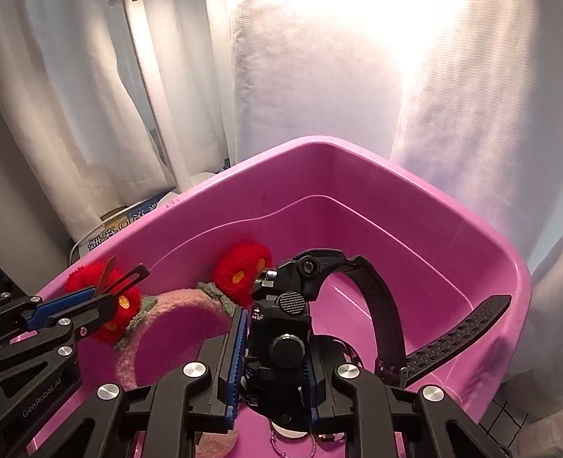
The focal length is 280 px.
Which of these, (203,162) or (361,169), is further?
(203,162)

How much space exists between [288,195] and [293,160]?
3.8 centimetres

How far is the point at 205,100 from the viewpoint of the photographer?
1.534 ft

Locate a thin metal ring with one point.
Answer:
[296,448]

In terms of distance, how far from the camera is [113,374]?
21.9 centimetres

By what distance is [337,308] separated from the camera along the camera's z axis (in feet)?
1.096

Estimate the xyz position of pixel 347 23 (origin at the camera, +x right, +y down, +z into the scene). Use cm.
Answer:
(6.7, -20.5, 21.8)

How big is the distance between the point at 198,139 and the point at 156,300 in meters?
0.372

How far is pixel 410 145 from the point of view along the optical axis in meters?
0.225

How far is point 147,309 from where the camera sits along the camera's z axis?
199 mm

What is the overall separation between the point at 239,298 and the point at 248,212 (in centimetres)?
8.2

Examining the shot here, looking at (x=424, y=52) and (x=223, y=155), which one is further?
(x=223, y=155)

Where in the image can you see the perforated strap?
[450,338]

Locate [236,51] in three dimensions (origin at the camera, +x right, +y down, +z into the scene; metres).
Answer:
(-0.044, -0.183, 0.242)

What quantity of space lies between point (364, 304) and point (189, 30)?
1.626 ft

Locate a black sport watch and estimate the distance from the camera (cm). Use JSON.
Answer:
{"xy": [287, 329], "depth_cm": 8.8}

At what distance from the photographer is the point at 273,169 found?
255mm

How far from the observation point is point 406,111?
0.212 metres

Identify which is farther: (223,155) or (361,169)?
(223,155)

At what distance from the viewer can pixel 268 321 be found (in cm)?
8.9
